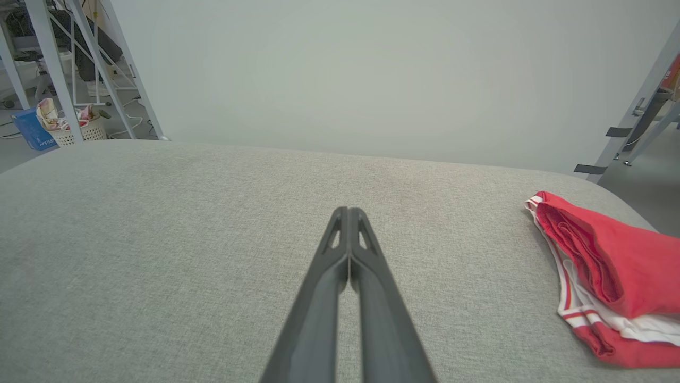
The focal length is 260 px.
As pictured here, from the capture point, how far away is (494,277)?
243 millimetres

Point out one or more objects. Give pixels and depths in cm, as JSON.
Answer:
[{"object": "rolled red ridge", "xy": [578, 250], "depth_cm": 22.8}]

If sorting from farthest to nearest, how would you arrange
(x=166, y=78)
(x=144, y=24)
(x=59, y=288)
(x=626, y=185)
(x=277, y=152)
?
(x=626, y=185) → (x=166, y=78) → (x=144, y=24) → (x=277, y=152) → (x=59, y=288)

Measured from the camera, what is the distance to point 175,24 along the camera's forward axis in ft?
1.978

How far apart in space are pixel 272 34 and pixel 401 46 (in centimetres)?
28.1

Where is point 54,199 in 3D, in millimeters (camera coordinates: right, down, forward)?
(-398, 13, 350)

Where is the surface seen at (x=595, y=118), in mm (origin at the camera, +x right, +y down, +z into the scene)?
(537, -150, 519)

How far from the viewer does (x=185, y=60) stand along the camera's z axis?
652mm

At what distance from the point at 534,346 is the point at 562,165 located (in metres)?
0.571

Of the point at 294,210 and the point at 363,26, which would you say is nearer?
the point at 294,210

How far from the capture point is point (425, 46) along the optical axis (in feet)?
1.689

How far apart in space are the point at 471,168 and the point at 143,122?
1967 millimetres

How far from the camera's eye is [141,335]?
0.673 ft

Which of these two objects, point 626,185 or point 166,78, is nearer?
point 166,78

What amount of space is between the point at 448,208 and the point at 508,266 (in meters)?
0.096

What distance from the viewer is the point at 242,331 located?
207 mm

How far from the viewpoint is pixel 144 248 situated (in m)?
0.274

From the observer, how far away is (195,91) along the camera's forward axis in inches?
27.57
